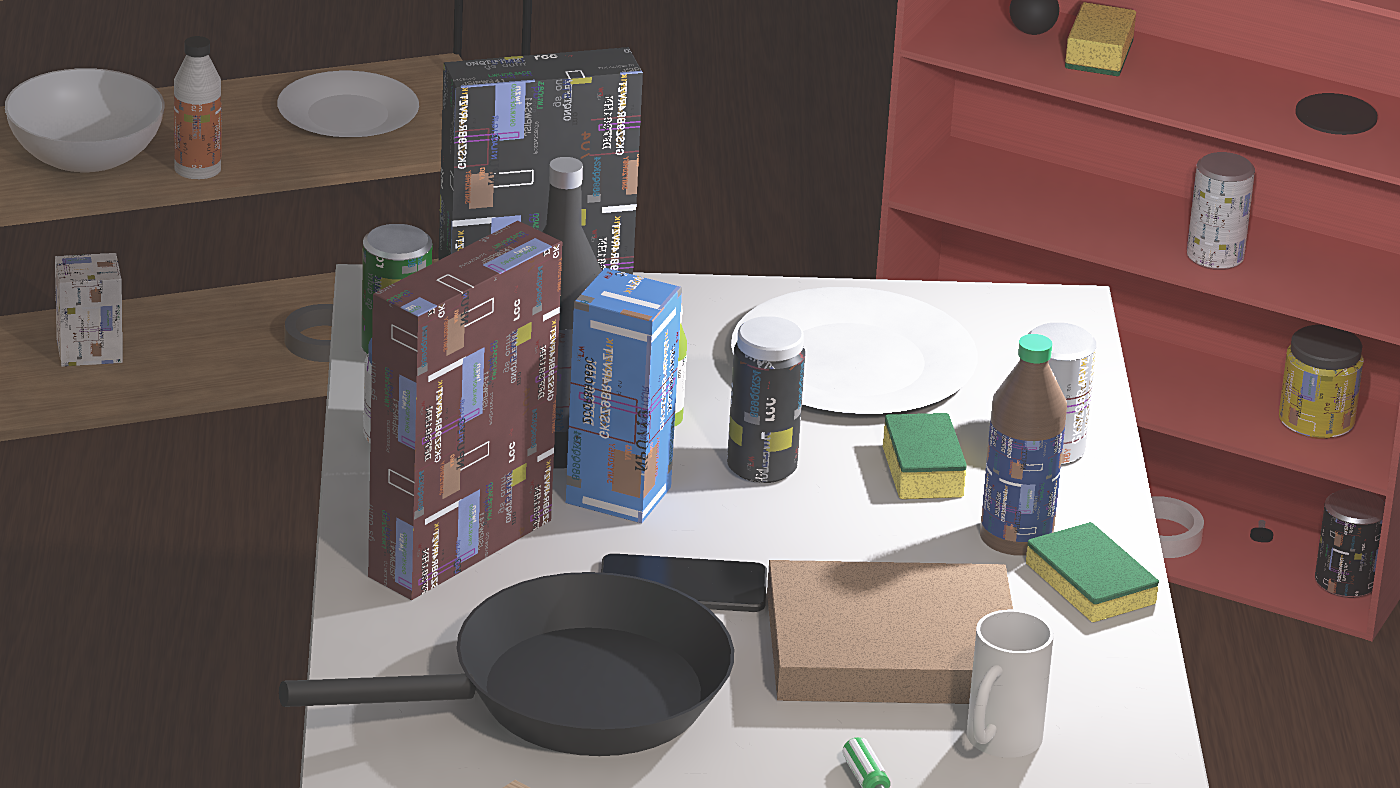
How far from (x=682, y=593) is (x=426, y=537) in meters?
0.23

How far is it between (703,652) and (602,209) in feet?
1.95

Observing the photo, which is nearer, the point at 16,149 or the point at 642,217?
the point at 16,149

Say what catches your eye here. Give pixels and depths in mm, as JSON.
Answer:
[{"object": "sponge", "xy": [924, 456], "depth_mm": 4538}, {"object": "plate", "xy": [873, 349], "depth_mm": 4762}]

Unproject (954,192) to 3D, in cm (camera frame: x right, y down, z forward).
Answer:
(29.7, -23.5, 572.3)

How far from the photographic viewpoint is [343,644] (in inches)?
168.96

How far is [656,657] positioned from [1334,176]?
1.62 m

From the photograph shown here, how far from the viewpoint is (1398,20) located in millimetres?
5511

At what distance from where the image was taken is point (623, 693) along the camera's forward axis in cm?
424.2

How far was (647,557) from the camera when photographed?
4419 mm

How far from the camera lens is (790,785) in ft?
13.60

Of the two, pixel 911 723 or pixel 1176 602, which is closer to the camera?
pixel 911 723

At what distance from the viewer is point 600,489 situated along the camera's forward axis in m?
4.48

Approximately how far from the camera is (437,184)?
6.51 m

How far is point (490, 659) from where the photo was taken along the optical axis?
4267 millimetres

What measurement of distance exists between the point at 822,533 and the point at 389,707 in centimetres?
48.6

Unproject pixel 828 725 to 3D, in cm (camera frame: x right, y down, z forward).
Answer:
(11.1, 28.6, 422.3)

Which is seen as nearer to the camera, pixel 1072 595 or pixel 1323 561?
pixel 1072 595
